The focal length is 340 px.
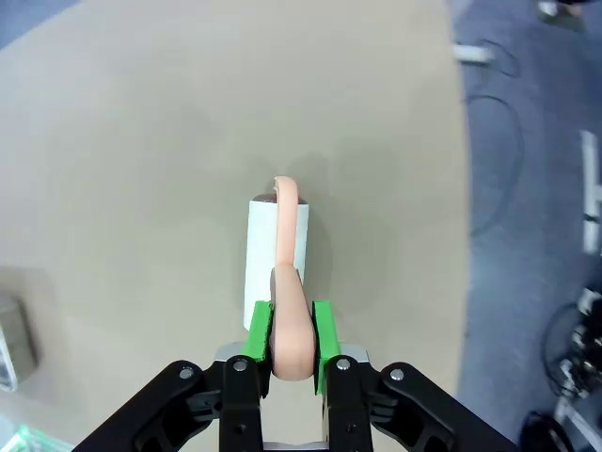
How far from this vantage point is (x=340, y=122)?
0.891 feet

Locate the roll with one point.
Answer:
(271,247)

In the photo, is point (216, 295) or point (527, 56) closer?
point (216, 295)

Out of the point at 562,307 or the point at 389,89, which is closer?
the point at 389,89

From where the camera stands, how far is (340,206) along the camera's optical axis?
11.03 inches

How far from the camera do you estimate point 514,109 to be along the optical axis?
32.82 inches

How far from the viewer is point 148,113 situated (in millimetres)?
289

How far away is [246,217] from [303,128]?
0.294 feet

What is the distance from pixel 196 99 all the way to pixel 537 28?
3.746 ft

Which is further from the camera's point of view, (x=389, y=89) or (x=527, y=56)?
(x=527, y=56)

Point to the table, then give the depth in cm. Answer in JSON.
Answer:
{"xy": [141, 141], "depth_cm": 29.3}

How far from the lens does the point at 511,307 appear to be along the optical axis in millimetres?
907

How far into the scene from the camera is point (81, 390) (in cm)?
33.7

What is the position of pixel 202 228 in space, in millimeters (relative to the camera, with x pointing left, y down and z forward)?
(89, -3, 295)

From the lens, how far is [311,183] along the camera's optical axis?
28.0 centimetres

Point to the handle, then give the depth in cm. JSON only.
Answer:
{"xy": [288, 320], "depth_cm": 12.9}

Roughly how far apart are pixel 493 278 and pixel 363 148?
846 mm

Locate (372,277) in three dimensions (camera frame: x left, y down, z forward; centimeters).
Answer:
(-5.9, 3.9, 28.4)

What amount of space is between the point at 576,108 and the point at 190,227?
3.876ft

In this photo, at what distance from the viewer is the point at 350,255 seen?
284 mm
